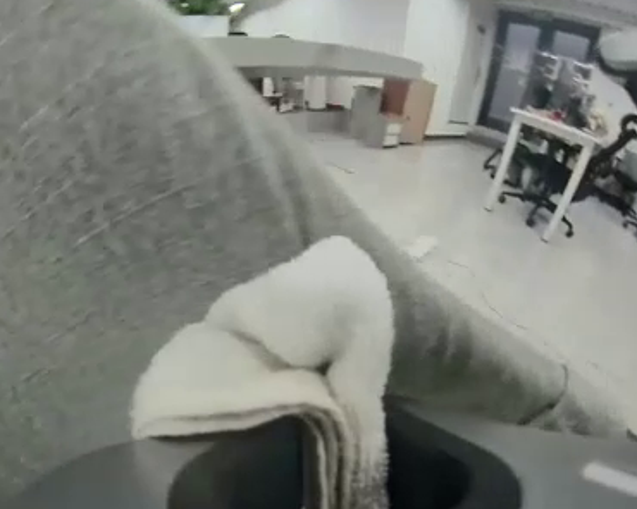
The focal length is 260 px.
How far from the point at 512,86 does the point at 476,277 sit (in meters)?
5.265

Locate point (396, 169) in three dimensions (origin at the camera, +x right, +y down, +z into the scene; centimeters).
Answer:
(76.4, -84.9, 244.7)

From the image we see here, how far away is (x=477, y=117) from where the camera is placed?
462.7cm

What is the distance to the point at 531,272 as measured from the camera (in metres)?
1.224

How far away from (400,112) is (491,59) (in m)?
3.180

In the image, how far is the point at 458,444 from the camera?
6.2cm

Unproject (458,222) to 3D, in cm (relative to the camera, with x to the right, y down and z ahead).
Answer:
(94.8, -22.7, 162.7)

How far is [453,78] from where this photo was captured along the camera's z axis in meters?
3.613

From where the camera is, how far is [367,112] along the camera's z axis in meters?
3.091

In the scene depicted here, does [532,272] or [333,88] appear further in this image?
[333,88]

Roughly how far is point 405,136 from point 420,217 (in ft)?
7.480

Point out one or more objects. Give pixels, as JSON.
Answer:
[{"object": "folded white cloth", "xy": [290, 336]}]

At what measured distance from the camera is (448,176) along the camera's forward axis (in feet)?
8.076

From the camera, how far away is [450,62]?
3387 millimetres

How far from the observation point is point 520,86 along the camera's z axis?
12.216 feet

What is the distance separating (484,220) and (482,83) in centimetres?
447.6

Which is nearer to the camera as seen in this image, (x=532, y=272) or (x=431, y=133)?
(x=532, y=272)
